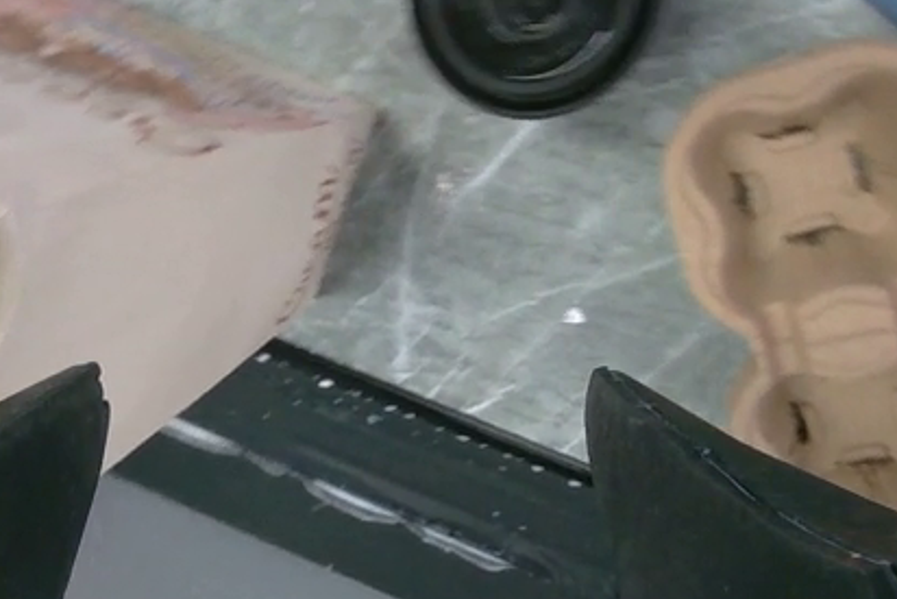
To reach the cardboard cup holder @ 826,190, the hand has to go right.
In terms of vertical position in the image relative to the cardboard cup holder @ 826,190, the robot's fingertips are further down.
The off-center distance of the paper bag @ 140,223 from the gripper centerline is 0.062 meters to the left.
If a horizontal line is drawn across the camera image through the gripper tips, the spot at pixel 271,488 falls below it.
